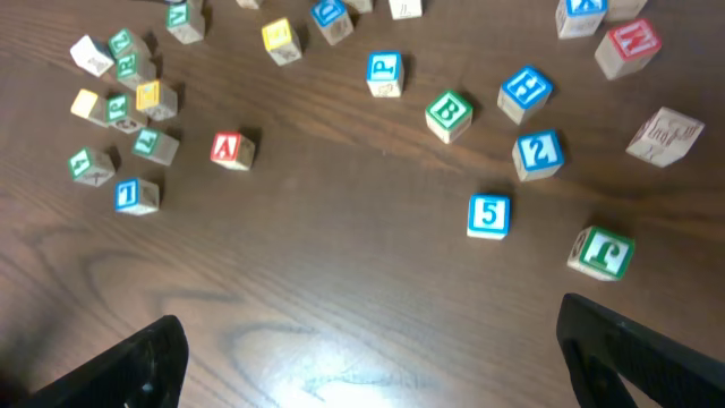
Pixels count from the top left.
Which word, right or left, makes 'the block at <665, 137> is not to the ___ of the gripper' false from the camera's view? Right.
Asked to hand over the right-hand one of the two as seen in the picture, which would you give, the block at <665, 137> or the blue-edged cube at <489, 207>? The block.
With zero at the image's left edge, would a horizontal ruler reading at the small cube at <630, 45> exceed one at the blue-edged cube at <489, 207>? Yes.
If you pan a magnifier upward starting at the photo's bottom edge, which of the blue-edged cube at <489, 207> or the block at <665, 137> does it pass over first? The blue-edged cube.
